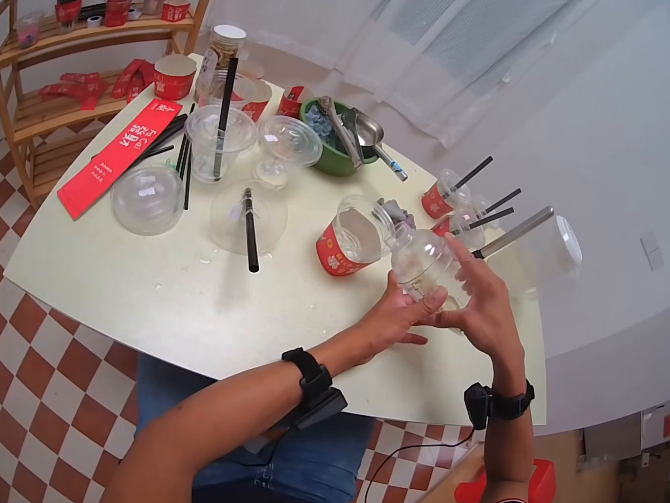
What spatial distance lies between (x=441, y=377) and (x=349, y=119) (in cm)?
51.7

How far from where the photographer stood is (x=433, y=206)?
64.3 centimetres

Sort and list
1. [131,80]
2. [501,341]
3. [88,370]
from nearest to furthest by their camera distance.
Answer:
[501,341] → [88,370] → [131,80]

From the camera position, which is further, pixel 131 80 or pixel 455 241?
pixel 131 80

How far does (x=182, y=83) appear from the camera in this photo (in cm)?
41.4

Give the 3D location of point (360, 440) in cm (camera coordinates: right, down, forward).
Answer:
(6.1, 41.3, 56.3)

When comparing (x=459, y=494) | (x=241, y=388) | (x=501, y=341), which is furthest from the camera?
(x=459, y=494)

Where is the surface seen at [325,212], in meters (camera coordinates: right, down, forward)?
(-0.015, -0.067, 0.508)

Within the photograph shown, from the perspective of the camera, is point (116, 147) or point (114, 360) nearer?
point (116, 147)

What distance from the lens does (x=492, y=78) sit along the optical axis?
119.9cm

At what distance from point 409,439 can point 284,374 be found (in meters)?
1.280

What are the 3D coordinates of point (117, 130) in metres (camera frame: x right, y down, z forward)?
(-0.332, -0.194, 0.346)

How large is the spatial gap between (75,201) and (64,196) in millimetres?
22

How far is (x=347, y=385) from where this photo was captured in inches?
14.87

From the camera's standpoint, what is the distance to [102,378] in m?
0.728

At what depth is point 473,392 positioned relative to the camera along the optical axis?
0.330m

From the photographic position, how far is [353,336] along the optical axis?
13.12 inches

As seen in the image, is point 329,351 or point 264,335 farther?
point 264,335

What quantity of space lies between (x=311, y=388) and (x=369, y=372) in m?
0.130

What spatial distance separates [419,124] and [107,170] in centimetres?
151.0

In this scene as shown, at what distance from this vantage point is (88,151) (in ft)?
1.017

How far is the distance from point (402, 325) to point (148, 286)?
0.307 metres

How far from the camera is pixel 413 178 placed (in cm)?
69.9
